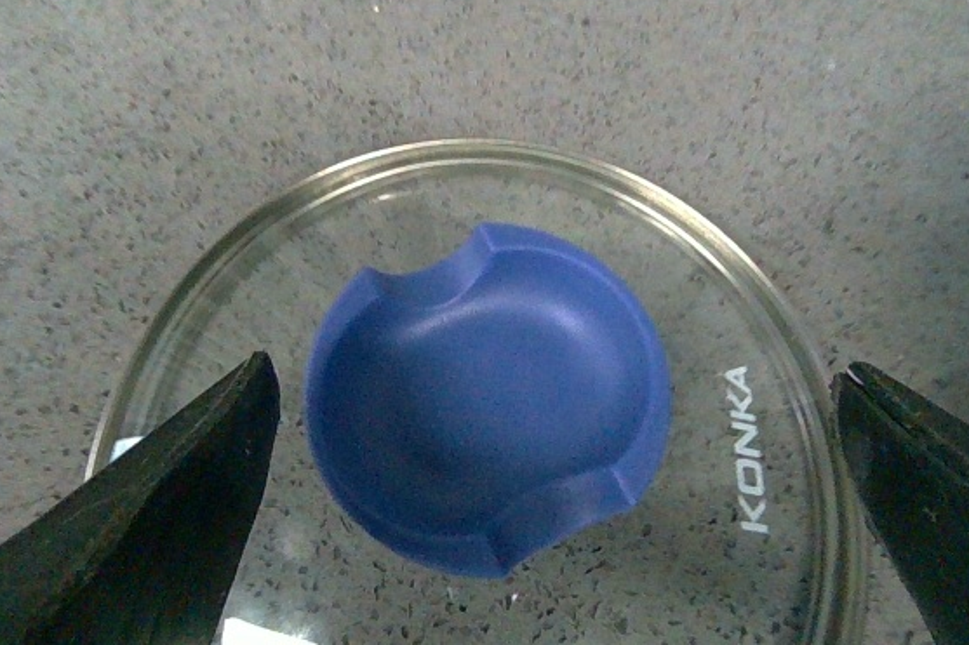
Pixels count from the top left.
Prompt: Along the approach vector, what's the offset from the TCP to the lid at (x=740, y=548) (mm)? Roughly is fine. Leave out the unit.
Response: 17

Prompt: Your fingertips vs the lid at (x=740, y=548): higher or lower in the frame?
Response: higher

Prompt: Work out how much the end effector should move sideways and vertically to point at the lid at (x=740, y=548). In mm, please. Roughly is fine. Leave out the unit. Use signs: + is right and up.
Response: [+46, -62]

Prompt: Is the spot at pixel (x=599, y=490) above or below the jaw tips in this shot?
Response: below

